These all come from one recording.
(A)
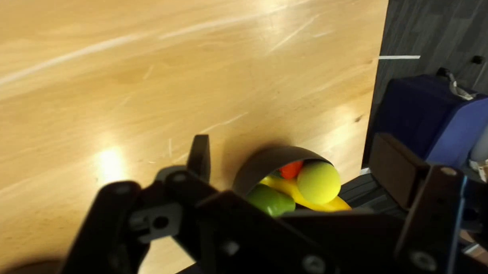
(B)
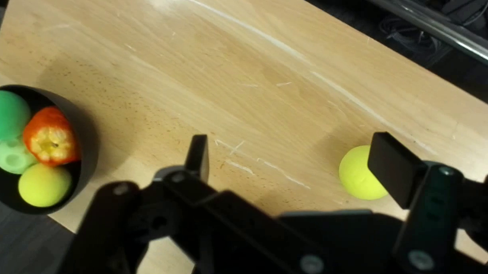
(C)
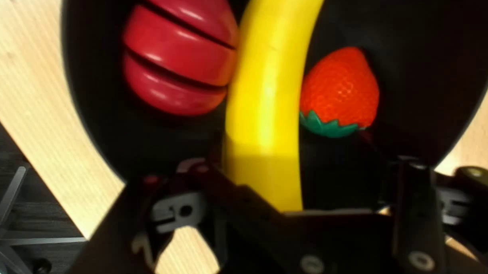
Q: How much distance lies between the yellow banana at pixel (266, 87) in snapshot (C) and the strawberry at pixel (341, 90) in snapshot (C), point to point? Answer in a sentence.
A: It's about 0.048 m.
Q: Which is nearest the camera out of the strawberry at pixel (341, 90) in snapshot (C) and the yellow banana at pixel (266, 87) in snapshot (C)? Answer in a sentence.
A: That's the yellow banana.
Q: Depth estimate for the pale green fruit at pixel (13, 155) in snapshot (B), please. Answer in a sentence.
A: It's about 0.386 m away.
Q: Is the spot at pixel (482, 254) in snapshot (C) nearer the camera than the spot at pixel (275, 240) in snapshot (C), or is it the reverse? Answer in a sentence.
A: The spot at pixel (275, 240) in snapshot (C) is in front.
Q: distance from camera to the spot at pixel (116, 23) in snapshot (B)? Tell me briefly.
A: 0.396 m or so.
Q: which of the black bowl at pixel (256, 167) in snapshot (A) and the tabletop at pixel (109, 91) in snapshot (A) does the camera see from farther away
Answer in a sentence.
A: The black bowl is the farther one.
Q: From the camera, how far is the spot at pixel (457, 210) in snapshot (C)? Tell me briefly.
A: Somewhere near 0.112 m.
